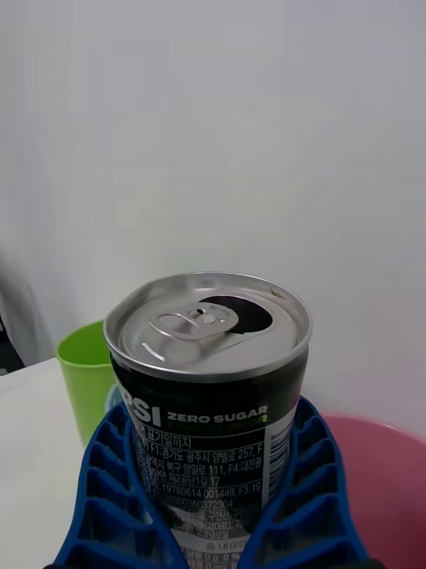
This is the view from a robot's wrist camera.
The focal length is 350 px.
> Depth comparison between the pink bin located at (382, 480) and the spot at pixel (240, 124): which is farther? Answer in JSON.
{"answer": "spot at pixel (240, 124)"}
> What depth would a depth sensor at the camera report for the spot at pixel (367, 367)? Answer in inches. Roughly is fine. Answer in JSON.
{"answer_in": 12}
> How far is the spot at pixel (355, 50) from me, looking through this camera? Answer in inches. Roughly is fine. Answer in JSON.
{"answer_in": 9}
